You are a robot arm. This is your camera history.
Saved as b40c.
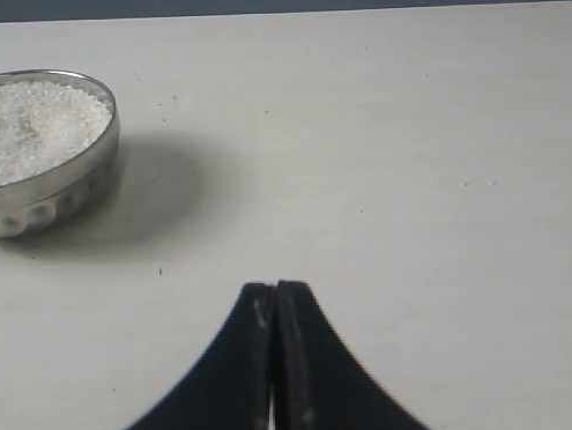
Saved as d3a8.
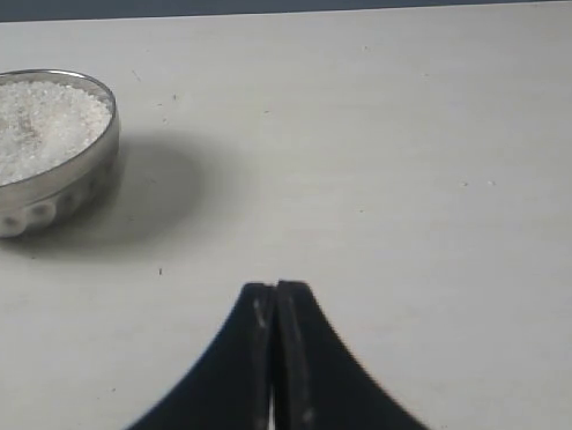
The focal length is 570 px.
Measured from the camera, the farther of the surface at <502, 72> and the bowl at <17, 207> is the surface at <502, 72>.
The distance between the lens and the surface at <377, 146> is 17 inches.
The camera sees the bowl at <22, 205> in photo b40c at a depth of 13 inches.
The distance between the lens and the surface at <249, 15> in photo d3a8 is 25 inches.
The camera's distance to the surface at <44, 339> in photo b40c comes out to 12 inches.
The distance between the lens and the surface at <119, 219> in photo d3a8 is 15 inches.
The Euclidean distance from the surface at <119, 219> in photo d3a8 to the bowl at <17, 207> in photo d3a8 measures 3 inches.
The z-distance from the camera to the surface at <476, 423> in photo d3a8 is 11 inches.
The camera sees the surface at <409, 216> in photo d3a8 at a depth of 15 inches.
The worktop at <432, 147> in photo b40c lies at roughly 17 inches from the camera.
